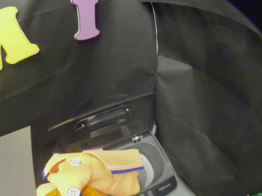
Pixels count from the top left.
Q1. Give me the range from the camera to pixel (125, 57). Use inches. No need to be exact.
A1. approximately 33 inches

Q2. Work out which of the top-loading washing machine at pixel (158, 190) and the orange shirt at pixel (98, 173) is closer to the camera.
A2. the orange shirt

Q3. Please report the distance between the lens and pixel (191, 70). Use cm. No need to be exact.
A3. approximately 71 centimeters

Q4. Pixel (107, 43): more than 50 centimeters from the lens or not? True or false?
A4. true

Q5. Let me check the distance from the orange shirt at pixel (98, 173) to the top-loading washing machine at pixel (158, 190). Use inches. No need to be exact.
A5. approximately 18 inches

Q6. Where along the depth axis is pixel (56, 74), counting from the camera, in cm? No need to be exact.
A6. approximately 68 centimeters

